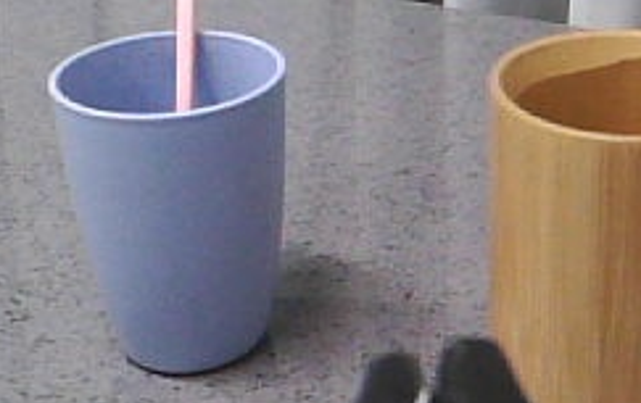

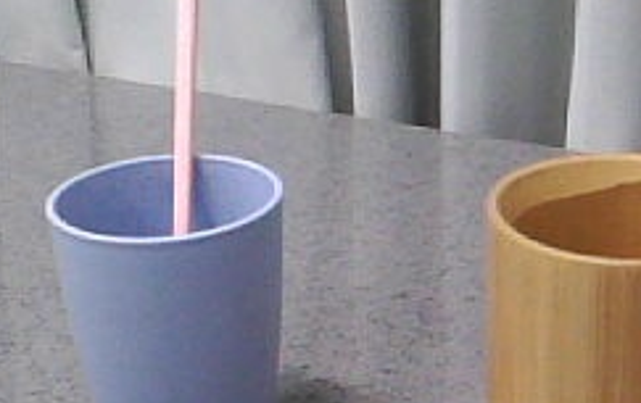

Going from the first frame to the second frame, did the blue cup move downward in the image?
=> yes
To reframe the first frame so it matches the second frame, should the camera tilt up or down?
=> up
